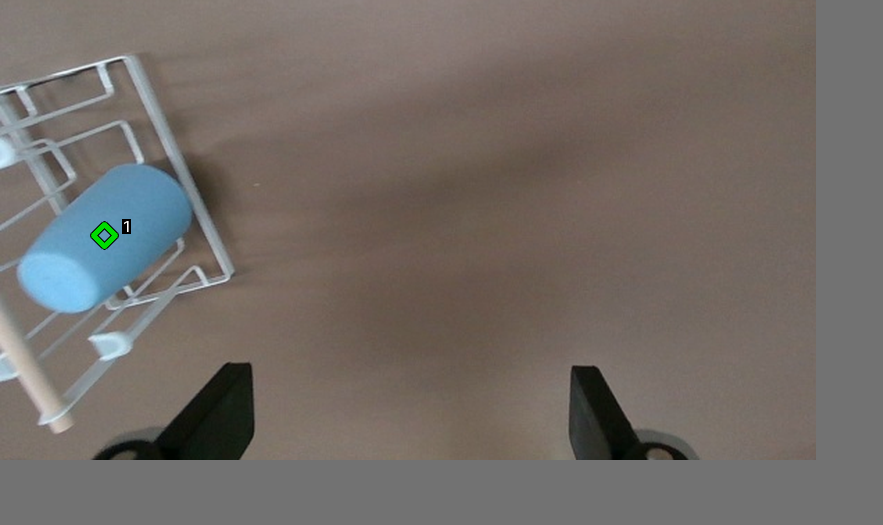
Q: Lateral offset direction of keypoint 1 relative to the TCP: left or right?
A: Left
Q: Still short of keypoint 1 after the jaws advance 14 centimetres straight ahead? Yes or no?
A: Yes
